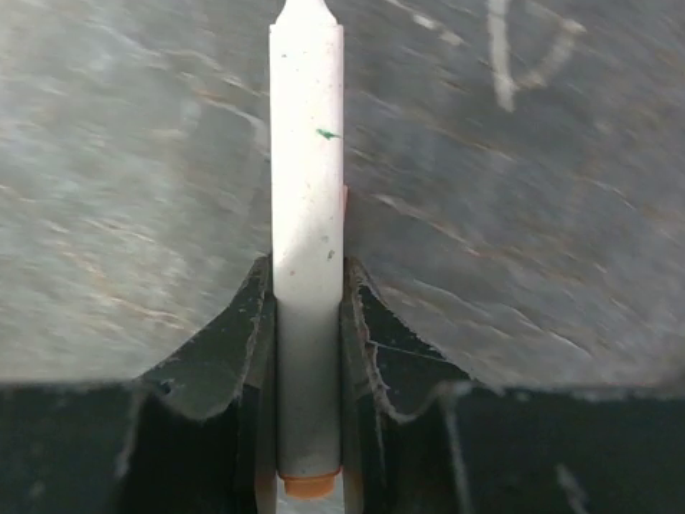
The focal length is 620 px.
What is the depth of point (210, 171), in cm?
14.6
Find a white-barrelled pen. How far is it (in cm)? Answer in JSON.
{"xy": [306, 32], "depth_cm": 10.3}
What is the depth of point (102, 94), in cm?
14.0
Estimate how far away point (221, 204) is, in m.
0.15
